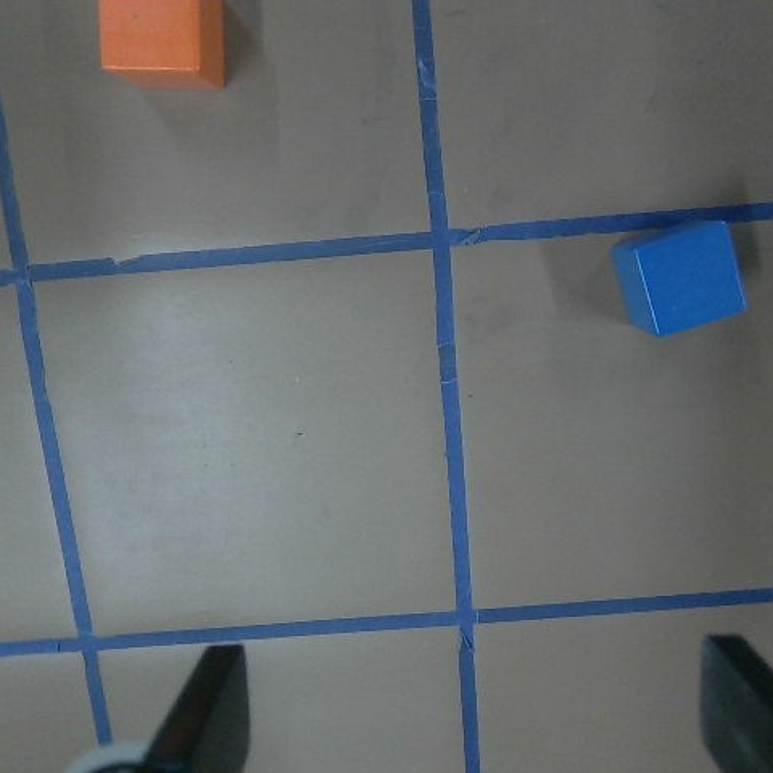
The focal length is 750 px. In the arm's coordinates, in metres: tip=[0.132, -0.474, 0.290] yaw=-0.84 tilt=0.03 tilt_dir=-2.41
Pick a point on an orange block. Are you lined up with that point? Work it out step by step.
Orange block: at (161, 44)
Spot straight below the gripper: (437, 418)
Error right in the picture ≈ -0.131 m
Error up in the picture ≈ 0.199 m
Picture right, in the arm's axes = (cos(yaw), sin(yaw)) = (cos(-0.84), sin(-0.84)) = (0.667, -0.745)
Picture up, in the arm's axes = (-sin(yaw), cos(yaw)) = (0.745, 0.667)
Move = error right × picture right + error up × picture up = -0.131 × (0.667, -0.745) + 0.199 × (0.745, 0.667) = (0.061, 0.230) m
New position = tip + move = (0.132, -0.474) + (0.061, 0.230) = (0.193, -0.244) m
Distance to move = √(0.061² + 0.230²) = 0.238 m
Lined up (within 0.02 m)? 0.238 ≥ 0.02, so no
